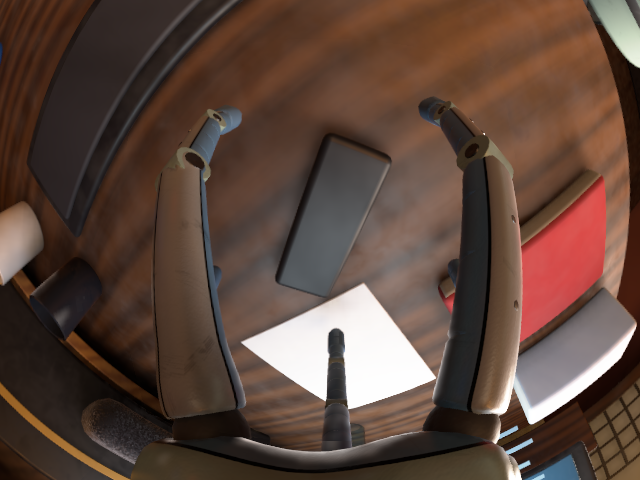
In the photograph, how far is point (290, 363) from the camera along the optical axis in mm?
284

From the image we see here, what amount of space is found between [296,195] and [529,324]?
11.62 inches

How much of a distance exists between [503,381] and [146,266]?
29.1 cm

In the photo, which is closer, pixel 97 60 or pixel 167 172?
pixel 167 172

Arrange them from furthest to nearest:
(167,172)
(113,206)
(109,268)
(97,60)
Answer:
1. (109,268)
2. (113,206)
3. (97,60)
4. (167,172)

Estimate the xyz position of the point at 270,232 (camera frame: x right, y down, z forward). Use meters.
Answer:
(-0.040, -0.006, 0.204)

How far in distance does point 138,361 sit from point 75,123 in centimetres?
38.1

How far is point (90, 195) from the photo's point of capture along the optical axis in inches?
7.05

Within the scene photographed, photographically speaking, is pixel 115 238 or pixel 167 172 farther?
pixel 115 238

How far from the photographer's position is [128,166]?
0.18m

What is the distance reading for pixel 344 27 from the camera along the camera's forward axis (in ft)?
0.42

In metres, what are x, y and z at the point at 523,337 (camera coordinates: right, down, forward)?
(0.250, 0.120, 0.229)

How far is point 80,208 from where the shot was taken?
185 mm

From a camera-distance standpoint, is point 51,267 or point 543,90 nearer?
point 543,90

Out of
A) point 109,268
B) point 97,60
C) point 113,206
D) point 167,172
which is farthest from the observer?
point 109,268

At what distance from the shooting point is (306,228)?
184 mm

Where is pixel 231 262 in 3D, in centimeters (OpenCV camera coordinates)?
(-7.9, 2.0, 21.9)

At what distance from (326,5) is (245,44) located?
6.2cm

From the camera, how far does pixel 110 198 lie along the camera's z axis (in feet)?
0.63

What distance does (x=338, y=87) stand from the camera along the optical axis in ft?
0.49

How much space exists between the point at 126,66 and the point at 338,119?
170mm

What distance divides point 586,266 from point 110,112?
0.49 meters

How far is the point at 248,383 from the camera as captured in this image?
32.1cm
